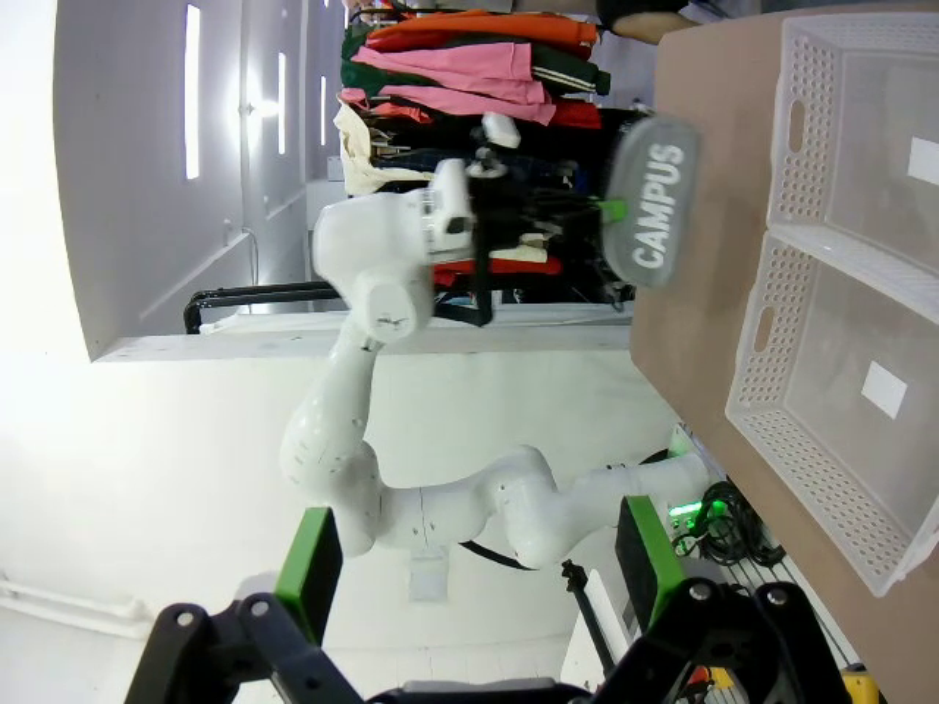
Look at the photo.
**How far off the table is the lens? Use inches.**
16.2

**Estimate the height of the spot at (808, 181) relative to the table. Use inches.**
1.2

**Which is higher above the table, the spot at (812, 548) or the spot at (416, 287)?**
spot at (416, 287)

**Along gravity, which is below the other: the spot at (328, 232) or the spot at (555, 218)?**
spot at (555, 218)

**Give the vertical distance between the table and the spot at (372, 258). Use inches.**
17.7

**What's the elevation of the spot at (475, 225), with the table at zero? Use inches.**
13.5

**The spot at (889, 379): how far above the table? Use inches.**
0.0

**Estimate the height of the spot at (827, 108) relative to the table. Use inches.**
0.6

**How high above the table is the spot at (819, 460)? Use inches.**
0.7

